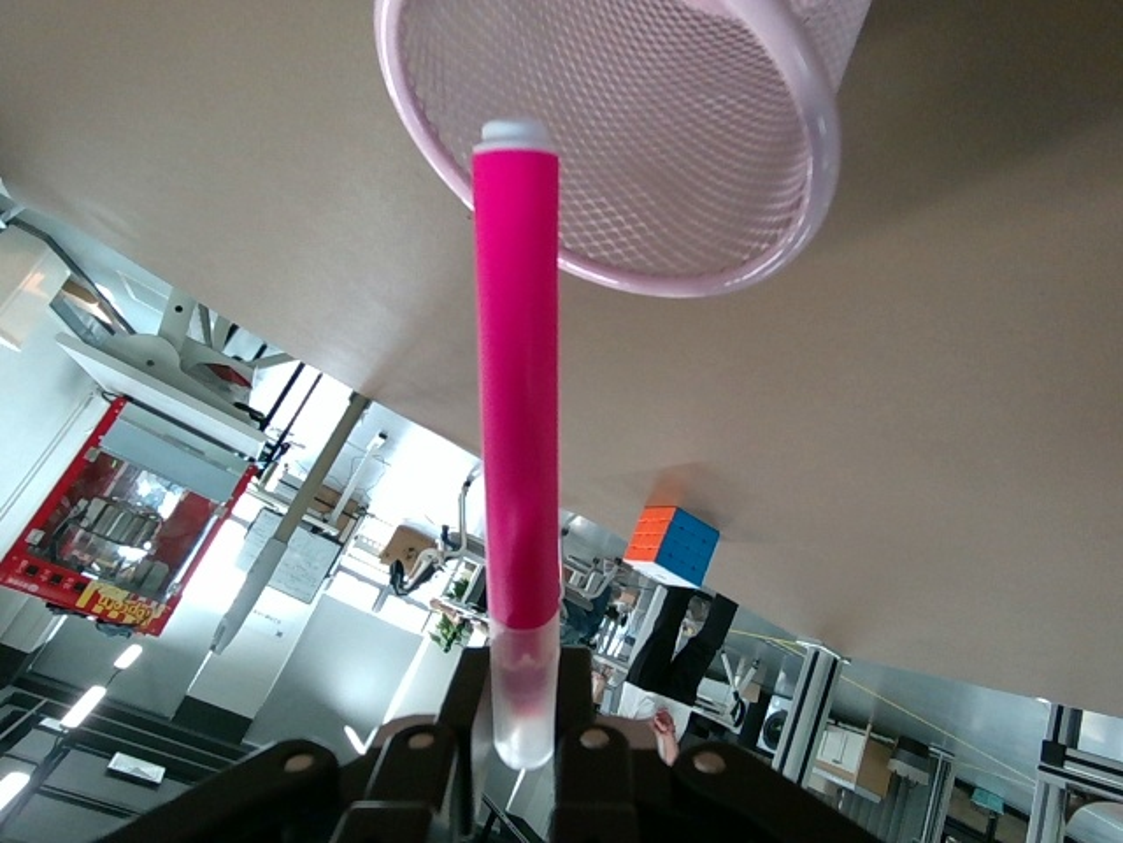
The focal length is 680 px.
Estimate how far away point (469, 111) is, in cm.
14.6
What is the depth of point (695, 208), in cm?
16.6
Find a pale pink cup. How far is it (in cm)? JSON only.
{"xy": [615, 141], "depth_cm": 17.1}
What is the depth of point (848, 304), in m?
0.285
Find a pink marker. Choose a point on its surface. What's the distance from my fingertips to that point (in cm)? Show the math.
Where the fingertips would meet: pixel (524, 686), depth ≈ 16.4 cm
Pink marker: pixel (518, 389), depth ≈ 11.2 cm
Forward = object depth - fingertip depth = 11.2 - 16.4 = -5.2 cm
Right of the fingertips ≈ 0.2 cm
Down from the fingertips ≈ -6.9 cm
Total distance = √(forward² + right² + down²) = √((-5.2)² + 0.2² + (-6.9)²) = 8.6 cm
